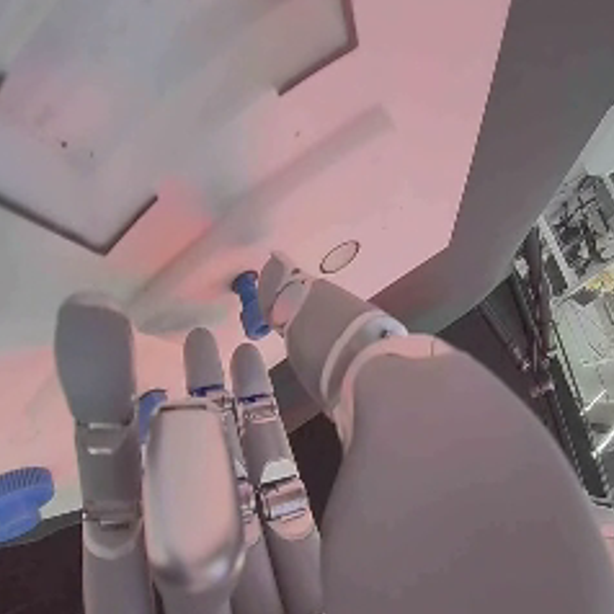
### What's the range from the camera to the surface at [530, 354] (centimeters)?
63.2 cm

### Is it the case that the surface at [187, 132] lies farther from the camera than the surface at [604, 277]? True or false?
False

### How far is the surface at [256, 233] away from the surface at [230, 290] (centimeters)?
2.9 cm

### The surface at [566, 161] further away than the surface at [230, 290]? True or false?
True

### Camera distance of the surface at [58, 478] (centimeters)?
20.0 cm

